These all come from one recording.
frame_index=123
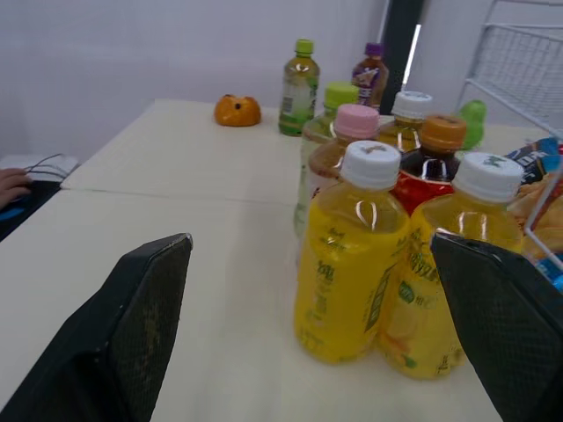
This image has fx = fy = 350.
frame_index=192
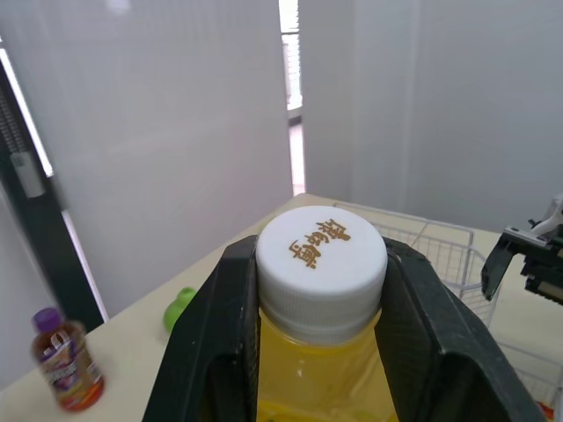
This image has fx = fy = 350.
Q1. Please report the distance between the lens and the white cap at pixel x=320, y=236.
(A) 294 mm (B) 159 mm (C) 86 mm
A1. (C)

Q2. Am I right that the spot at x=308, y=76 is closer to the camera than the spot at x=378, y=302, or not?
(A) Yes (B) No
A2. (B)

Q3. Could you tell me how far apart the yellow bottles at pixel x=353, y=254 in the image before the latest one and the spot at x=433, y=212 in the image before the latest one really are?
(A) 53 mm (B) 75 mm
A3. (A)

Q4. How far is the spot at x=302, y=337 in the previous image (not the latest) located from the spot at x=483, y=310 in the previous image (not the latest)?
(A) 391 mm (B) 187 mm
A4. (B)

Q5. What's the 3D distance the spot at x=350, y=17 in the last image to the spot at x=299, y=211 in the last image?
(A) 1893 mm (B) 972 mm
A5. (B)

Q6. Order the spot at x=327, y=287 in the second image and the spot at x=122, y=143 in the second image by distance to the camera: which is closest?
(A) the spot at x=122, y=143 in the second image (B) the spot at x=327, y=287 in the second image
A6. (B)

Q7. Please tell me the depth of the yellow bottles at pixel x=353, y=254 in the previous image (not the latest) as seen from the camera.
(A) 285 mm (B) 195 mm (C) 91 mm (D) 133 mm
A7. (B)

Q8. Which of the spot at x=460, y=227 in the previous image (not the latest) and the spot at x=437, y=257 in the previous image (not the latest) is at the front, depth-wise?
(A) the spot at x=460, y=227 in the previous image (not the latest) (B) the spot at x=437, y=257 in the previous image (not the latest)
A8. (B)

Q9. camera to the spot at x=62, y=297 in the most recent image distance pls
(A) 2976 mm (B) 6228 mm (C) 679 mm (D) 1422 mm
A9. (C)

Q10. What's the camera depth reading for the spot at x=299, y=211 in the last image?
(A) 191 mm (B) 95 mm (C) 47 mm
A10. (B)

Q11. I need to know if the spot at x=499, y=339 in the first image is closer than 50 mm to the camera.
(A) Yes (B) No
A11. (B)

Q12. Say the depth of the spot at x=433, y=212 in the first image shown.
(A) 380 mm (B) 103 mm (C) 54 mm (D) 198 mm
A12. (D)

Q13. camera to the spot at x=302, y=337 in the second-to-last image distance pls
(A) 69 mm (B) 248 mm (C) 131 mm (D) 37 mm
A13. (B)

